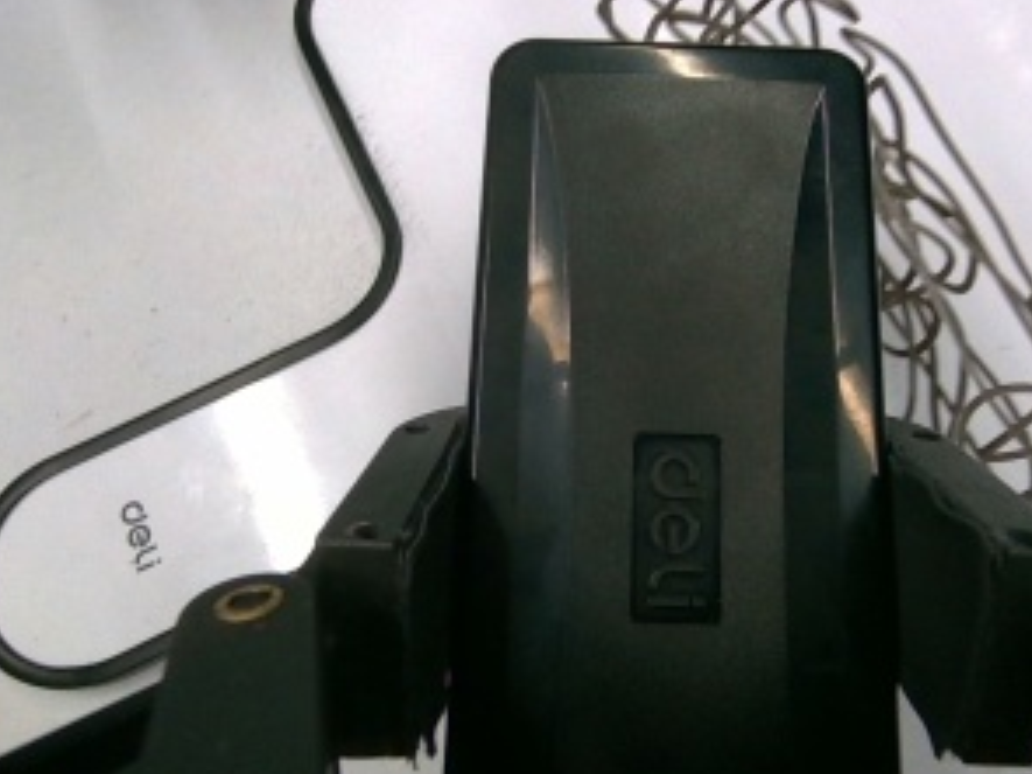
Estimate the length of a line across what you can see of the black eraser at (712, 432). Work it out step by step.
Real size ~ 4.2 cm
Endpoints: (470, 432), (879, 432)
Apparent size = 879 - 470 = 409 px
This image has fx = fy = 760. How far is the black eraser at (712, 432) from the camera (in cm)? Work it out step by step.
Depth = focal length * real size / apparent size = 760 * 4.2 / 409 = 7.8 cm
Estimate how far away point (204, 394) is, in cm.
14.2
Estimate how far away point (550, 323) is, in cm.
8.0
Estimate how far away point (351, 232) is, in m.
0.152
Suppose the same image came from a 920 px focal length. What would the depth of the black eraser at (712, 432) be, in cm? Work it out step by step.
Depth = focal length * real size / apparent size = 920 * 4.2 / 409 = 9.4 cm
